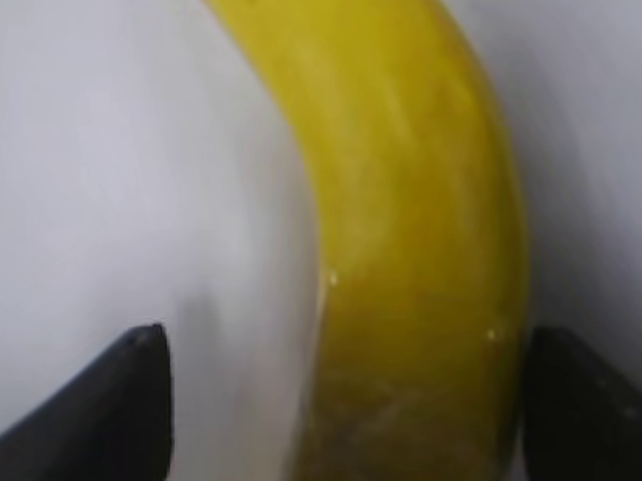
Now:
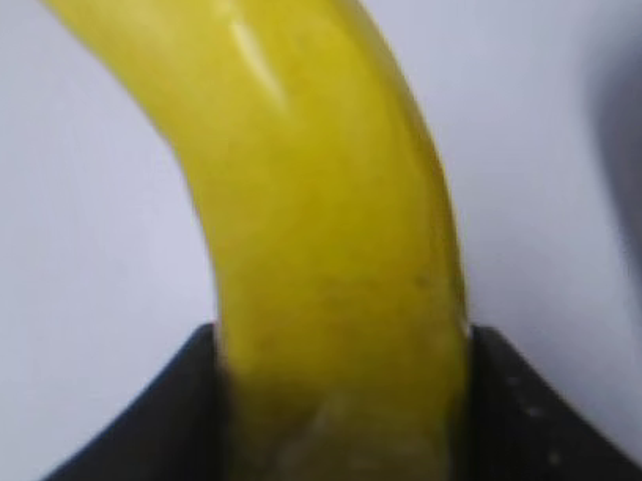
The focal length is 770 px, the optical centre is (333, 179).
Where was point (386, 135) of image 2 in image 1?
moved
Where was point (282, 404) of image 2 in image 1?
moved
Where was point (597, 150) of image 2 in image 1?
out of view
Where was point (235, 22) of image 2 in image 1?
moved
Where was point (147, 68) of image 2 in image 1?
moved
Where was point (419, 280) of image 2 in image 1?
moved
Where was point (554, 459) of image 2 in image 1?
on the gripper
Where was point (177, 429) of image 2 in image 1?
on the gripper
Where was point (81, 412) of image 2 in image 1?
out of view
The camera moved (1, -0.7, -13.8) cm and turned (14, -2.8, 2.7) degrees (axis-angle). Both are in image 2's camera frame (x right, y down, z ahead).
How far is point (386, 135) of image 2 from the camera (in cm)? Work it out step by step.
Same point in image 1: it moved, so can't triangulate
Estimated depth ≈ 8.9 cm
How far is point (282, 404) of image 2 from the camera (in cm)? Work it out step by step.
Same point in image 1: it moved, so can't triangulate
Estimated depth ≈ 9.1 cm
